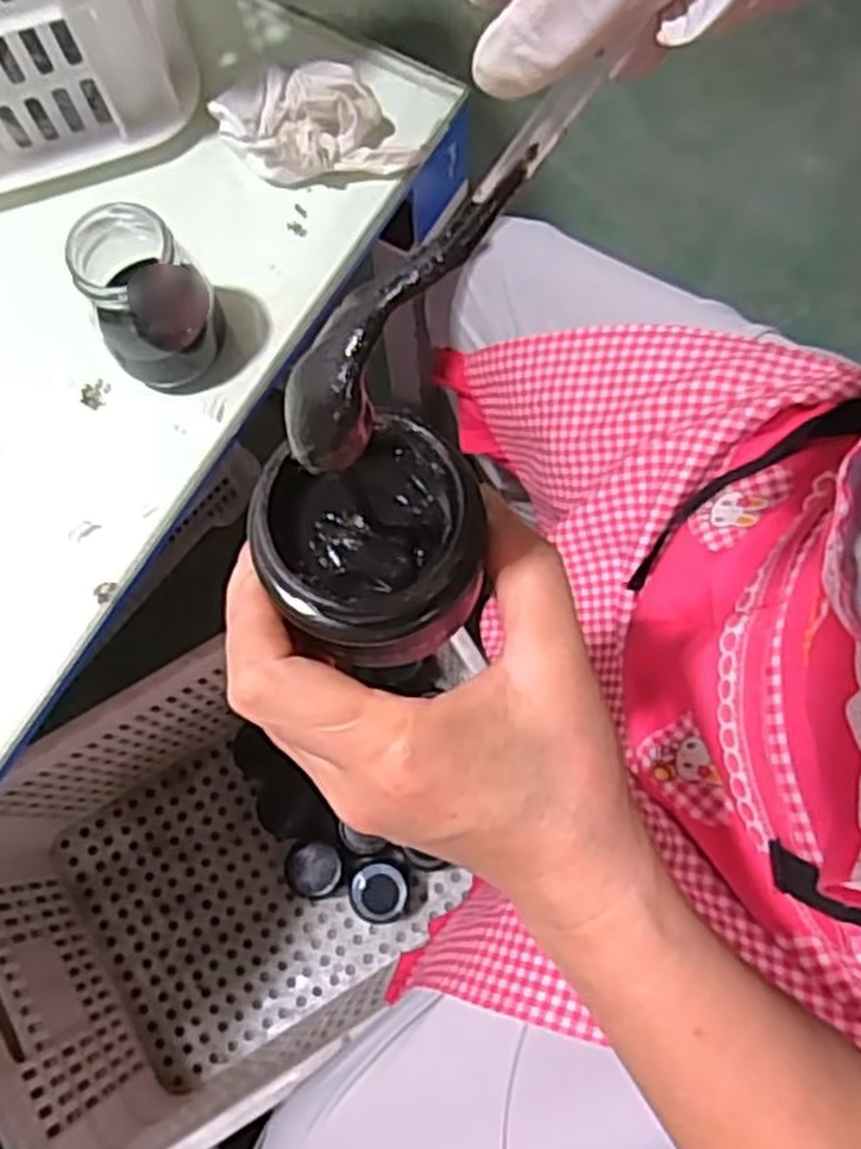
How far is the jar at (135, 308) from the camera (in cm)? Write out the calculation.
Edge pixels: (93, 208), (198, 380)
Real size ~ 10.9 cm
Apparent size = sqrt((198 - 93)**2 + (380 - 208)**2) = 202 px
Focal length ~ 910 px
Distance from the camera = focal length * real size / apparent size = 910 * 10.9 / 202 = 49.1 cm
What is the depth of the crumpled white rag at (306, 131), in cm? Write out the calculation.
Edge pixels: (243, 160), (428, 142)
Real size ~ 11.4 cm
Apparent size = sqrt((428 - 243)**2 + (160 - 142)**2) = 186 px
Distance from the camera = focal length * real size / apparent size = 910 * 11.4 / 186 = 55.8 cm
